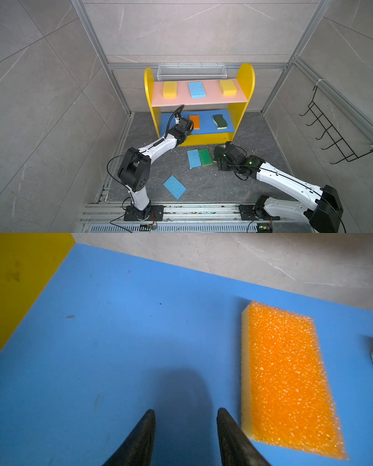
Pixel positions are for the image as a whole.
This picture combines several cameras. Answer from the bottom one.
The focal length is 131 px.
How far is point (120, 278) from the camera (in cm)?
14.2
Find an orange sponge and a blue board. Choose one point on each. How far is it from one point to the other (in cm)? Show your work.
Orange sponge: at (283, 378), depth ≈ 10.7 cm
Blue board: at (101, 333), depth ≈ 11.6 cm
Gap in the image plane ≈ 15.8 cm
Depth gap = 11.6 - 10.7 = 0.9 cm
Distance = sqrt(gap in the image plane^2 + depth gap^2) = sqrt(15.8^2 + 0.9^2) = 15.8 cm
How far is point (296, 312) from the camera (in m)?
0.17
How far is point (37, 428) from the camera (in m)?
0.09
